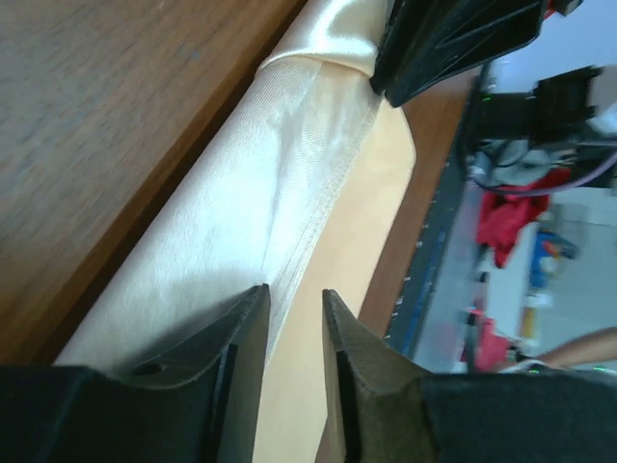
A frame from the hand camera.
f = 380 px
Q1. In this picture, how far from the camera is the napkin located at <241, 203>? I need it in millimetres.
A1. The estimated depth of the napkin located at <241, 203> from the camera is 131 mm.

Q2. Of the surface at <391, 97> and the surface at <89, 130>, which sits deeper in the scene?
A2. Of the two, the surface at <391, 97> and the surface at <89, 130>, the farther is the surface at <391, 97>.

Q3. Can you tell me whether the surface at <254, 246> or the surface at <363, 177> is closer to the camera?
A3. Between the surface at <254, 246> and the surface at <363, 177>, the lens is nearest to the surface at <254, 246>.

